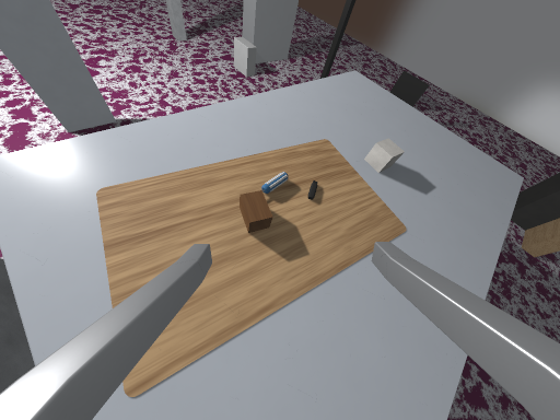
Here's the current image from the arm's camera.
| range to the block at (255, 211) | 317 mm |
| range to the cube at (383, 154) | 471 mm |
| range to the plug at (313, 190) | 406 mm |
| range to the screwdriver at (275, 183) | 384 mm |
| range to the spot at pixel (27, 53) | 1002 mm |
| range to the spot at pixel (357, 370) | 263 mm |
| the spot at pixel (258, 299) vs the spot at pixel (159, 102) farther | The spot at pixel (159, 102) |
| camera range to the spot at pixel (118, 66) | 1860 mm |
